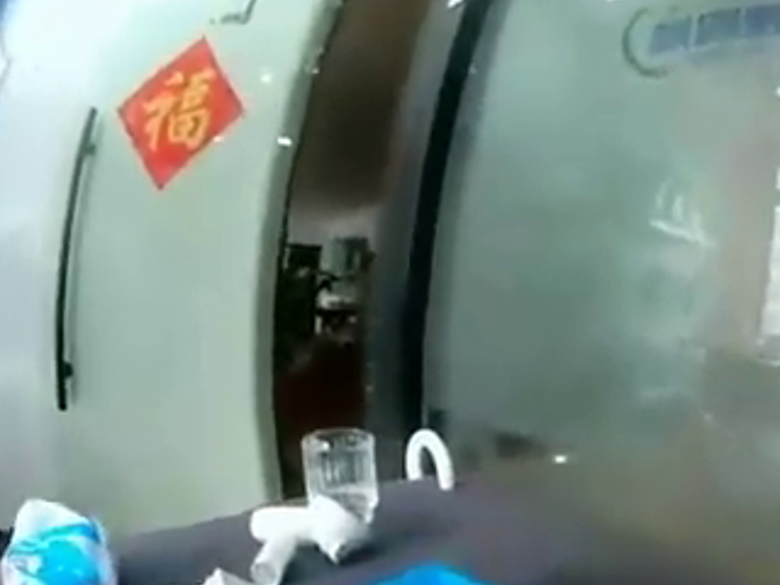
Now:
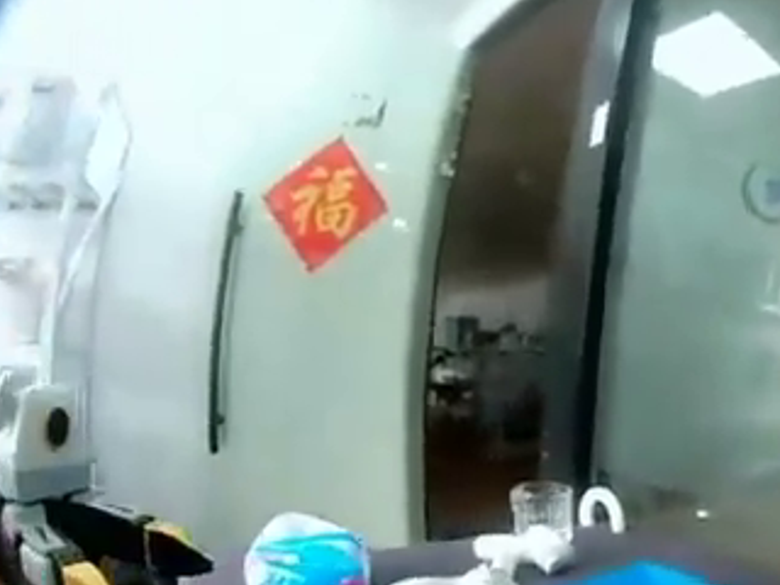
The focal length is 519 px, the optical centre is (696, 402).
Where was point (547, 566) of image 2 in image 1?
[333, 552]
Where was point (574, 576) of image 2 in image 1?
[365, 570]
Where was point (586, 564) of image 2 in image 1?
[388, 546]
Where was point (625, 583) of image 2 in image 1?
out of view
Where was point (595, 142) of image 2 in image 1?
[454, 6]
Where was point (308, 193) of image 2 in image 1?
[162, 102]
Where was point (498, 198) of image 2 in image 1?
[355, 92]
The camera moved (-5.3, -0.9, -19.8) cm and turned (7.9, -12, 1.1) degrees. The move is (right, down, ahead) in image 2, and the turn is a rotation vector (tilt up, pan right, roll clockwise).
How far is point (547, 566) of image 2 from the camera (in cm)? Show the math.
Same point in image 1: (333, 552)
Lens distortion: too large to triangulate
Depth ≈ 58.3 cm
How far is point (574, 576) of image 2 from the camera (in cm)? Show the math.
Same point in image 1: (365, 570)
Lens distortion: too large to triangulate
Depth ≈ 59.2 cm
